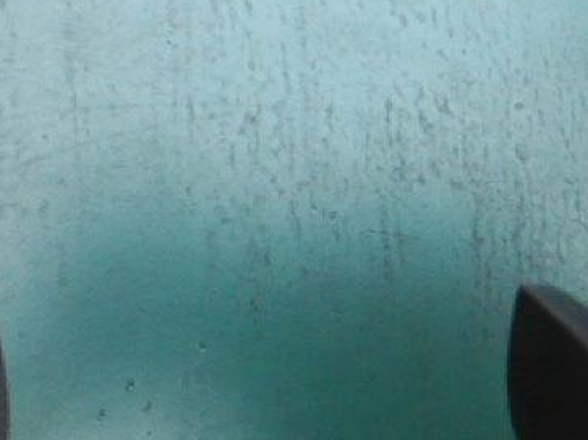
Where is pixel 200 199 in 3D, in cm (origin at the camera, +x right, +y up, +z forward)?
(-3.7, 0.8, 31.4)

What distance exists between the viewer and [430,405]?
353mm

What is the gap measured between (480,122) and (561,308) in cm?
29.2

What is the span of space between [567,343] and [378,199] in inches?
9.94

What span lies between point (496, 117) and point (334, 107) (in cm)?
9.4

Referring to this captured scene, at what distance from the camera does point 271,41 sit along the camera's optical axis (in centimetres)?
34.1

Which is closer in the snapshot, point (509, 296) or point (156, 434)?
point (156, 434)

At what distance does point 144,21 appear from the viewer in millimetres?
314

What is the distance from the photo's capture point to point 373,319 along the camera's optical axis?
13.58 inches

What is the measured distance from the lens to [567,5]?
438mm

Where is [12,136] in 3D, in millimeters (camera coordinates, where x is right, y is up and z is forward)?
(-101, 30, 282)

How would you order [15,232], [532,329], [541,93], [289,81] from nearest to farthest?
[532,329] < [15,232] < [289,81] < [541,93]

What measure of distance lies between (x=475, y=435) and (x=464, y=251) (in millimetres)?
79

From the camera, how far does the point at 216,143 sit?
321mm

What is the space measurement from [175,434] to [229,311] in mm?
48

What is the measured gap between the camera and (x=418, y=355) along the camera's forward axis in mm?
354

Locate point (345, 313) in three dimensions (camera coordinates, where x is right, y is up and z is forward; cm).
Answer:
(2.1, -3.8, 33.9)

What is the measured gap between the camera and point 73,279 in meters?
0.28

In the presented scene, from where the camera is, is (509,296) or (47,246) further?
(509,296)

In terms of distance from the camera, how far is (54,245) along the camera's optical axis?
0.931 ft

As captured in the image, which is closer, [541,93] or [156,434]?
[156,434]

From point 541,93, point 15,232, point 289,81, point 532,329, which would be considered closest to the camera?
point 532,329

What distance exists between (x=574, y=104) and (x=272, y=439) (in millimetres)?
239
